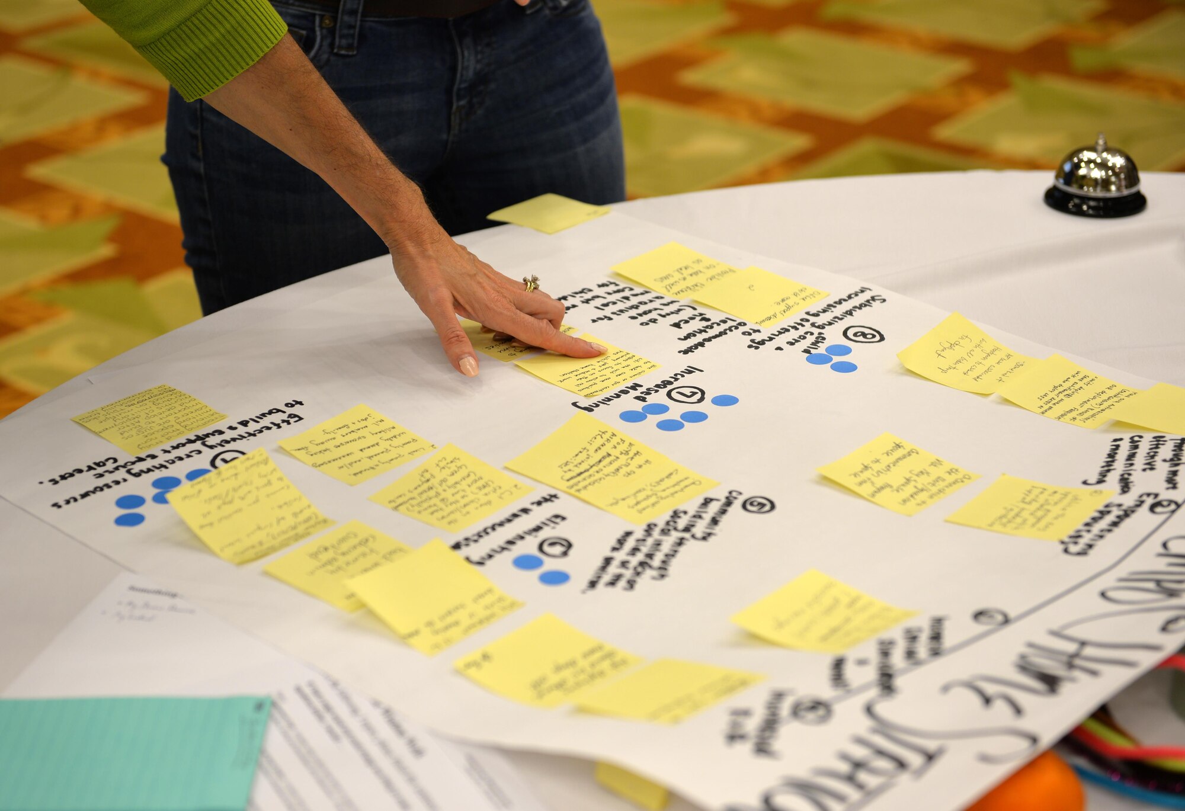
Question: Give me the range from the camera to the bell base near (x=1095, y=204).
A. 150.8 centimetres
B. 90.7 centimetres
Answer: A

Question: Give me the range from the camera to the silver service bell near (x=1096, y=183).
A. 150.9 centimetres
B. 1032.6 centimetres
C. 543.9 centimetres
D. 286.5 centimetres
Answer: A

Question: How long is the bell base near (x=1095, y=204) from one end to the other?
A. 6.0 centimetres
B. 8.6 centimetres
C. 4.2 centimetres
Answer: B

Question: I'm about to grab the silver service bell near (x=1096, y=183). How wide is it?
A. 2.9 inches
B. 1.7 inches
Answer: A

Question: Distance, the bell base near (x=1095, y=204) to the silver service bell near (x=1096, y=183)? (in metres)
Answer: 0.018 metres

